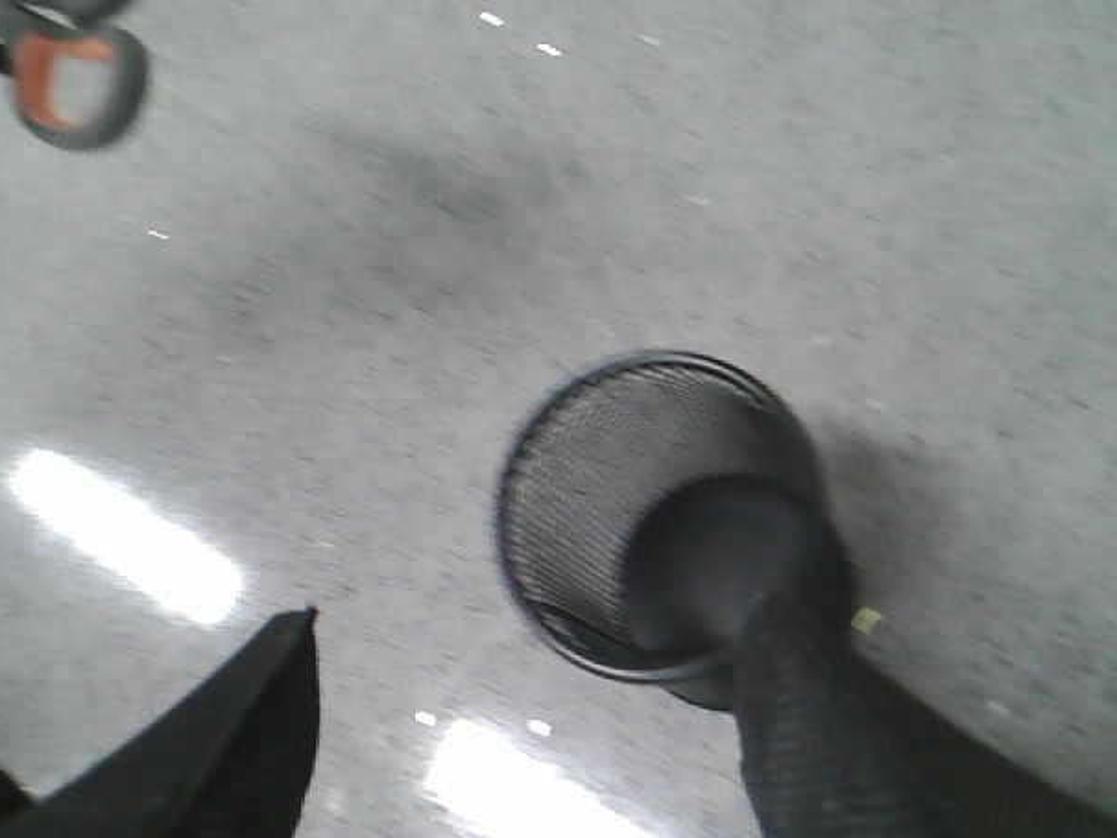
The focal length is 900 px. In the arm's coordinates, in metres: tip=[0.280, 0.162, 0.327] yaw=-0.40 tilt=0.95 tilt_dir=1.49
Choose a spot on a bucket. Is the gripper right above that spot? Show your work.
Bucket: at (665, 519)
Going straight down, the gripper lands at: (812, 821)
Offset right in the picture ≈ -0.030 m
Offset up in the picture ≈ 0.100 m
Picture right, in the arm's axes = (cos(yaw), sin(yaw)) = (cos(-0.40), sin(-0.40)) = (0.921, -0.389)
Picture up, in the arm's axes = (-sin(yaw), cos(yaw)) = (0.389, 0.921)
Move = offset right × picture right + offset up × picture up = -0.030 × (0.921, -0.389) + 0.100 × (0.389, 0.921) = (0.011, 0.104) m
New position = tip + move = (0.280, 0.162) + (0.011, 0.104) = (0.291, 0.266) m
Distance to move = √(0.011² + 0.104²) = 0.105 m
Lined up (within 0.02 m)? 0.105 ≥ 0.02, so no
